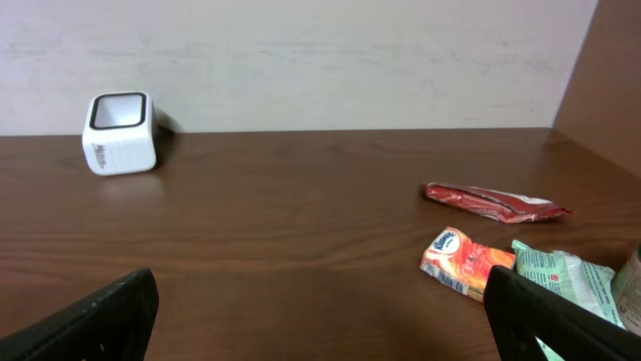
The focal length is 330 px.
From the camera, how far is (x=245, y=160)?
51.7cm

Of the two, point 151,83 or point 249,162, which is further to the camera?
point 151,83

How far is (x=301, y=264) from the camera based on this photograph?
1.085 feet

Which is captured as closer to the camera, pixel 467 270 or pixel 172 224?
pixel 467 270

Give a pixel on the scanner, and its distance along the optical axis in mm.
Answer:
(119, 134), 444 mm

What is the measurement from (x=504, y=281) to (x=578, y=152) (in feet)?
2.091

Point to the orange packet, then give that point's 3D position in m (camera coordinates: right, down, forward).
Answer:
(456, 263), at (0.131, 0.079, 0.305)

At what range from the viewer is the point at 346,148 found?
56.1 cm

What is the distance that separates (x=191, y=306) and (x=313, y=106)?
414 mm

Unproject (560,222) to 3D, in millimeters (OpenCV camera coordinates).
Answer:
(301, 53, 399)

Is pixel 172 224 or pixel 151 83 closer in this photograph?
pixel 172 224

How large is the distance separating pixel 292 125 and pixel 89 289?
41.3 centimetres

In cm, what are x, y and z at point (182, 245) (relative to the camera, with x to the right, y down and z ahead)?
(-14.6, 7.2, 35.2)

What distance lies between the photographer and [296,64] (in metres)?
0.561

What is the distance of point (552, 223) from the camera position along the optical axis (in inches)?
15.62

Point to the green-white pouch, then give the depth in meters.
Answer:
(561, 279), 0.276 meters

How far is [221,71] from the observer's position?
21.84 inches

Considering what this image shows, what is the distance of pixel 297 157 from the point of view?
0.531 meters

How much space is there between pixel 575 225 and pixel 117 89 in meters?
0.710

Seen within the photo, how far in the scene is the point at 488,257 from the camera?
0.993 ft
